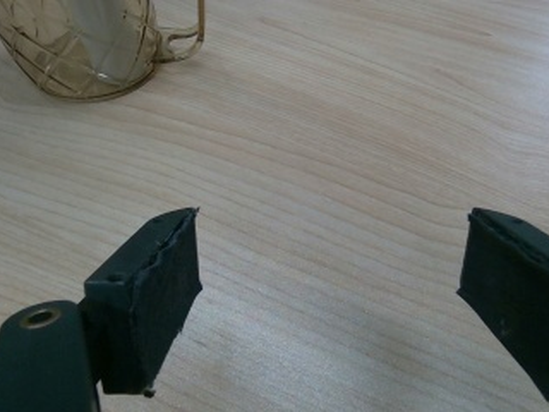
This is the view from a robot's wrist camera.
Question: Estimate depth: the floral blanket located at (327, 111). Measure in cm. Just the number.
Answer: floral blanket not found

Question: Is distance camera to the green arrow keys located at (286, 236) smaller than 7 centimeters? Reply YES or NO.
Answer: not in the image

